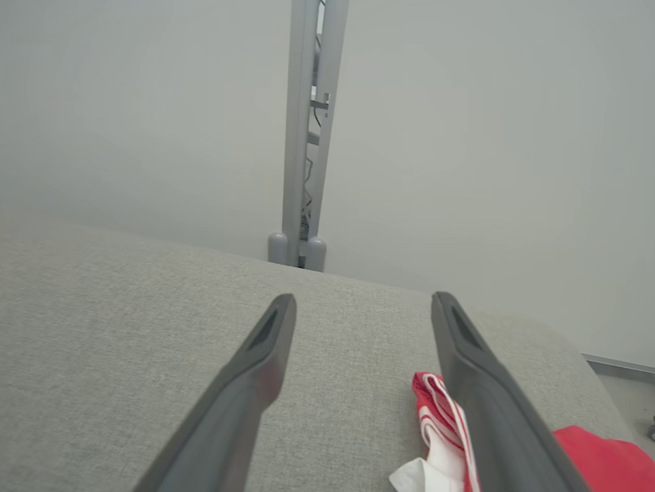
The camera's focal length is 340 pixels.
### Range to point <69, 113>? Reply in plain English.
Point <69, 113> is at a depth of 60.0 centimetres.

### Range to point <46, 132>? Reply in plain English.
Point <46, 132> is at a depth of 62.4 centimetres.

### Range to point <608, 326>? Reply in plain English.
Point <608, 326> is at a depth of 67.2 centimetres.

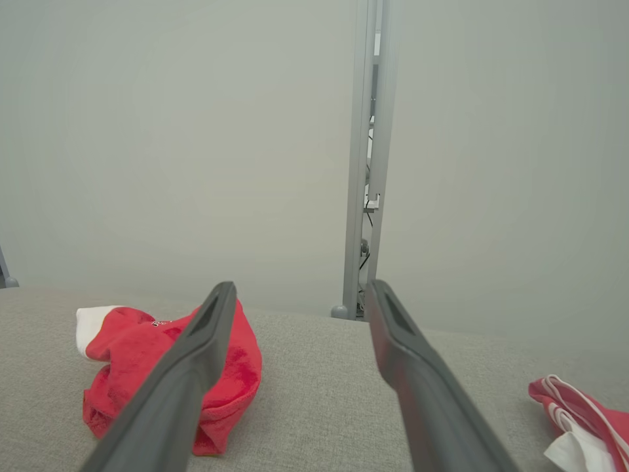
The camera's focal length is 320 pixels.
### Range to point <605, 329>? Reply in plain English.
Point <605, 329> is at a depth of 66.1 centimetres.

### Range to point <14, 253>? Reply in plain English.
Point <14, 253> is at a depth of 83.3 centimetres.

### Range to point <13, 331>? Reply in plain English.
Point <13, 331> is at a depth of 37.5 centimetres.

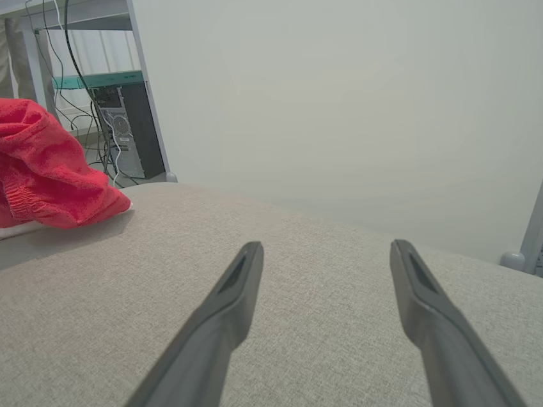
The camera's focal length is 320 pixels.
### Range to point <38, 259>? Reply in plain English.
Point <38, 259> is at a depth of 36.0 centimetres.

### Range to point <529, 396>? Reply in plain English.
Point <529, 396> is at a depth of 15.1 centimetres.

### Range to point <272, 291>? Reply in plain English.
Point <272, 291> is at a depth of 26.3 centimetres.

